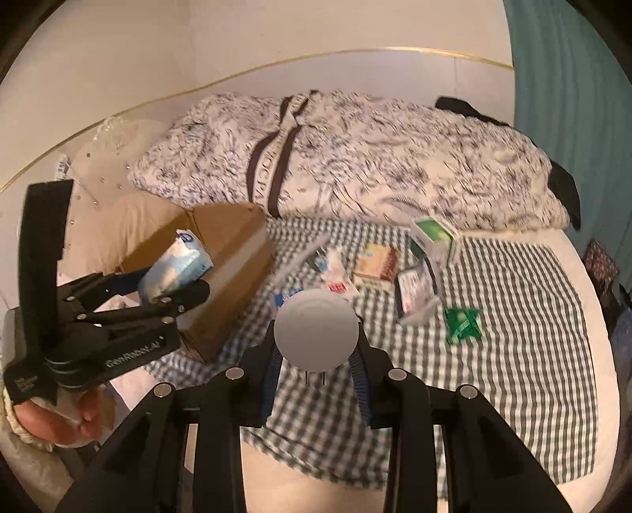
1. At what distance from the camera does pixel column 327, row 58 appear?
Around 0.978 metres.
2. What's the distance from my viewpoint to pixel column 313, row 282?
Around 0.477 metres.
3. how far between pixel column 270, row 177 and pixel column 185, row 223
Around 0.272 metres.
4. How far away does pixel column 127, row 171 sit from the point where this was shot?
Around 1.004 metres.
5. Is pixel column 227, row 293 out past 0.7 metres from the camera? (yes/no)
No.
